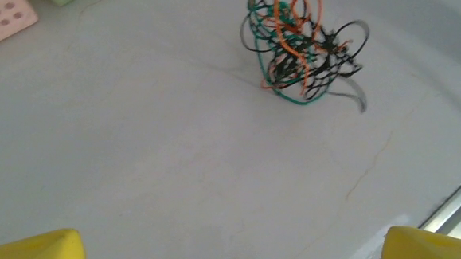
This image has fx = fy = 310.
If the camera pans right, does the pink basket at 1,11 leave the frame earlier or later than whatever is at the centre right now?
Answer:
earlier
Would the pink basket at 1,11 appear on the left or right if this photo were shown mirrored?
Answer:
right
